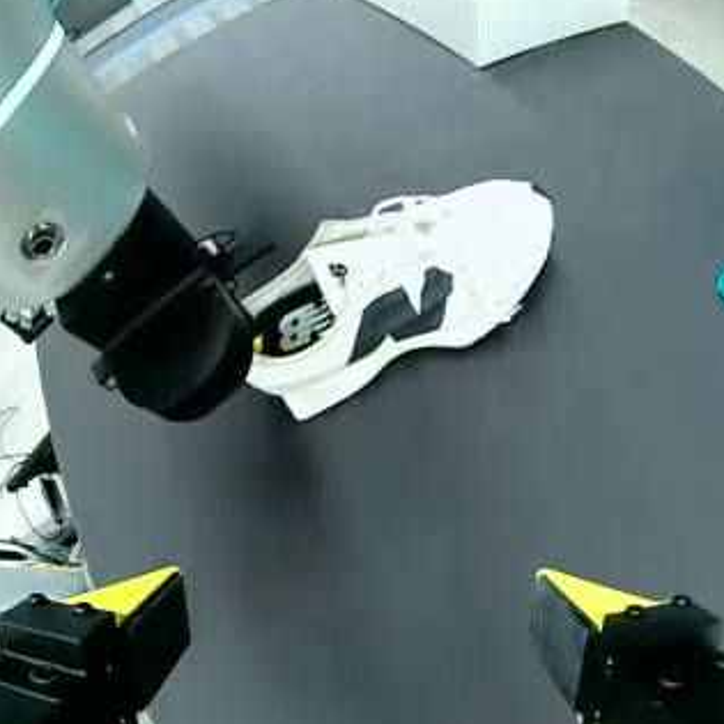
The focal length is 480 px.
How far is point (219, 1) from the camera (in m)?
0.724
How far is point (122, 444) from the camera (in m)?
0.455
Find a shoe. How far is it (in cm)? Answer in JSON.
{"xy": [430, 272], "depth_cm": 35.5}
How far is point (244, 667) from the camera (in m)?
0.368
